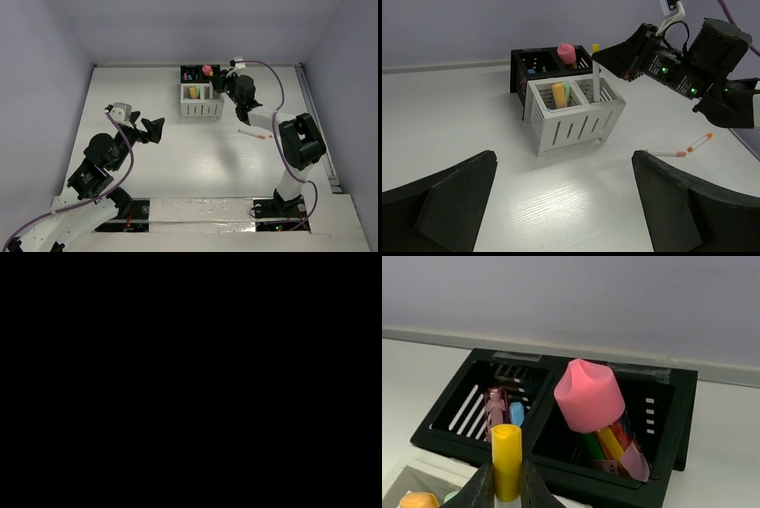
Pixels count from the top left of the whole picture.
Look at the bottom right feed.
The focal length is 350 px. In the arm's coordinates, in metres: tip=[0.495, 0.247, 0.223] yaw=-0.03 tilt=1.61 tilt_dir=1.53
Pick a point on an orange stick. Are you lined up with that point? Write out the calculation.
Orange stick: pixel (418, 504)
Going straight down, the gripper lands at: (508, 471)
Offset right in the picture ≈ -0.075 m
Offset up in the picture ≈ 0.023 m (as if seen from straight overhead; perspective puts the point's pixel below the landing spot)
Picture right, in the arm's axes = (cos(yaw), sin(yaw)) = (cos(-0.03), sin(-0.03)) = (1.000, -0.030)
Picture up, in the arm's axes = (-sin(yaw), cos(yaw)) = (0.030, 1.000)
Move = offset right × picture right + offset up × picture up = -0.075 × (1.000, -0.030) + 0.023 × (0.030, 1.000) = (-0.074, 0.025) m
New position = tip + move = (0.495, 0.247) + (-0.074, 0.025) = (0.421, 0.272) m
Length of the move = √((-0.074)² + 0.025²) = 0.078 m
Lined up (within 0.02 m)? 0.078 ≥ 0.02, so no
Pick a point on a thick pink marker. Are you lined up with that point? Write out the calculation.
Thick pink marker: pixel (589, 394)
Going straight down, the gripper lands at: (508, 471)
Offset right in the picture ≈ 0.040 m
Offset up in the picture ≈ 0.075 m
Picture right, in the arm's axes = (cos(yaw), sin(yaw)) = (cos(-0.03), sin(-0.03)) = (1.000, -0.030)
Picture up, in the arm's axes = (-sin(yaw), cos(yaw)) = (0.030, 1.000)
Move = offset right × picture right + offset up × picture up = 0.040 × (1.000, -0.030) + 0.075 × (0.030, 1.000) = (0.042, 0.074) m
New position = tip + move = (0.495, 0.247) + (0.042, 0.074) = (0.537, 0.321) m
Length of the move = √(0.042² + 0.074²) = 0.085 m
Lined up (within 0.02 m)? 0.085 ≥ 0.02, so no
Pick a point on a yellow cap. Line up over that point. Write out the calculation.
Yellow cap: pixel (506, 464)
Going straight down, the gripper lands at: (508, 471)
Offset right in the picture ≈ 0.004 m
Offset up in the picture ≈ -0.006 m (as if seen from straight overhead; perspective puts the point's pixel above the landing spot)
Picture right, in the arm's axes = (cos(yaw), sin(yaw)) = (cos(-0.03), sin(-0.03)) = (1.000, -0.030)
Picture up, in the arm's axes = (-sin(yaw), cos(yaw)) = (0.030, 1.000)
Move = offset right × picture right + offset up × picture up = 0.004 × (1.000, -0.030) + (-0.006) × (0.030, 1.000) = (0.004, -0.006) m
New position = tip + move = (0.495, 0.247) + (0.004, -0.006) = (0.499, 0.241) m
Length of the move = √(0.004² + (-0.006)²) = 0.007 m
Already lined up (within 0.02 m)? 0.007 < 0.02, so yes
